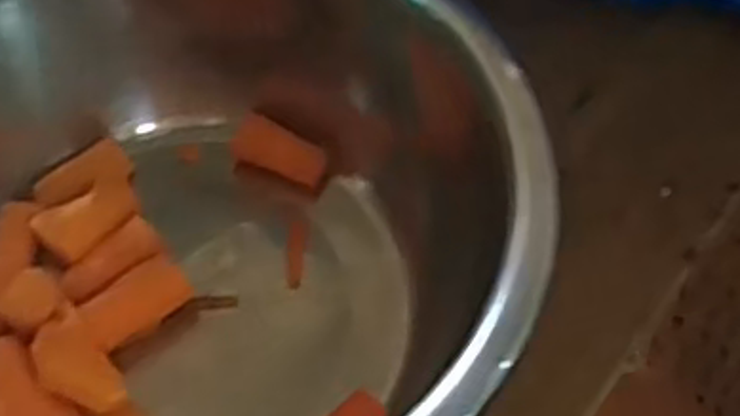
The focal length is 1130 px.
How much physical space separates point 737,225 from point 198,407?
0.501m

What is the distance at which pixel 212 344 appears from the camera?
41.8 centimetres

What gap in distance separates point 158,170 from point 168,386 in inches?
3.62

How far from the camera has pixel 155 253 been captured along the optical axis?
0.411m

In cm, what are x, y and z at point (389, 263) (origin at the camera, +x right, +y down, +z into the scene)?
(0.7, 2.1, 42.8)

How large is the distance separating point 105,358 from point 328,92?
0.144 metres

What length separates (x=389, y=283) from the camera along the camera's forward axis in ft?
1.391

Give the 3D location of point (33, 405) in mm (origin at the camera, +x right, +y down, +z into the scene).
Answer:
(-113, 66, 375)

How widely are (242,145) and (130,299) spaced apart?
0.284ft

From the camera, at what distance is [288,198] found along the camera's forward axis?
44.7cm

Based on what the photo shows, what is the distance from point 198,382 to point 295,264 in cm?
5.8

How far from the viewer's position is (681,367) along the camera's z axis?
0.709m

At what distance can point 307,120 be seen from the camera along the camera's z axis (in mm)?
460

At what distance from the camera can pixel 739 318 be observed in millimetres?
751

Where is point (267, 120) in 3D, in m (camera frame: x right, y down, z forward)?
(-0.042, -0.036, 0.460)

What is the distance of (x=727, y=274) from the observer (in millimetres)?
768

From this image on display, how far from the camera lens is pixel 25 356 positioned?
1.258ft
